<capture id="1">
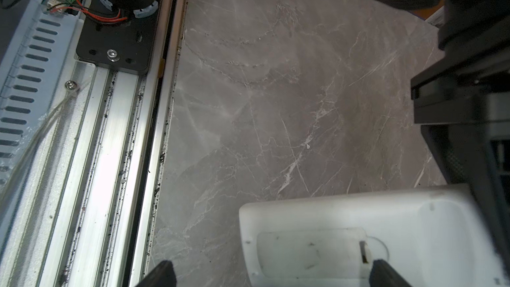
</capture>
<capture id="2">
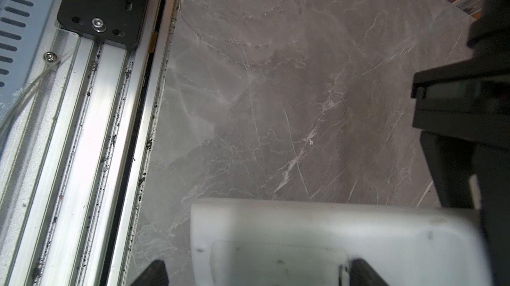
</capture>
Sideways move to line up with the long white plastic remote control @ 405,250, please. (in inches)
right 2.2

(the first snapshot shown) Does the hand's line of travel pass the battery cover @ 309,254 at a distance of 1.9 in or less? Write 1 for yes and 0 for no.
1

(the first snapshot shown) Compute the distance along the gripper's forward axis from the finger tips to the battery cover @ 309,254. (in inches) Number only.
0.8

